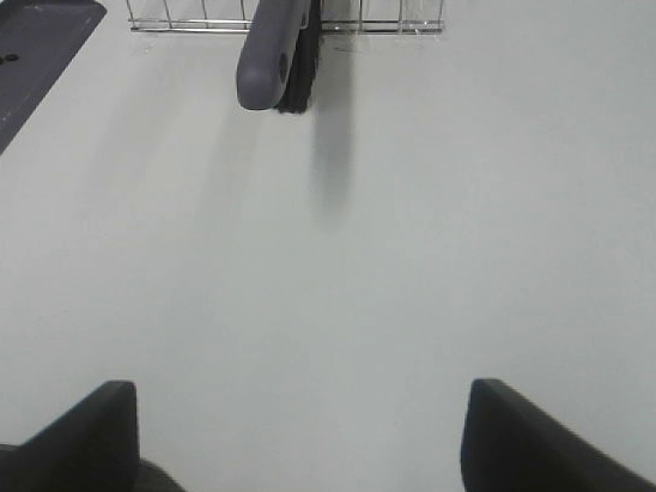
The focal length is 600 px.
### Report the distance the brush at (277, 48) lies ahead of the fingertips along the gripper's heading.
10.5 in

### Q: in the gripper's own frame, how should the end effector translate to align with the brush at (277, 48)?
0.3 in left and 2.6 in up

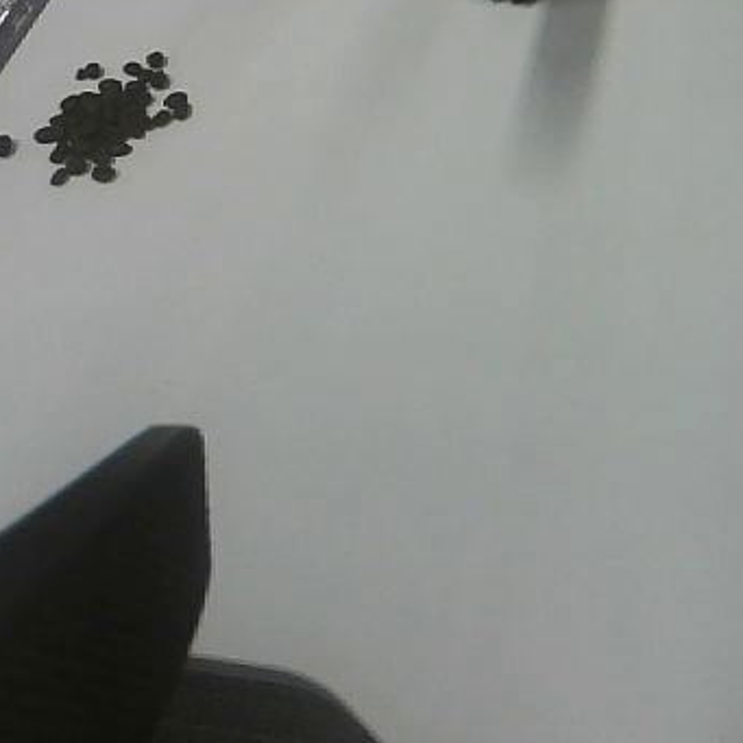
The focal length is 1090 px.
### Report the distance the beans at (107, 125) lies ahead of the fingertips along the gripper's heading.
14.8 in

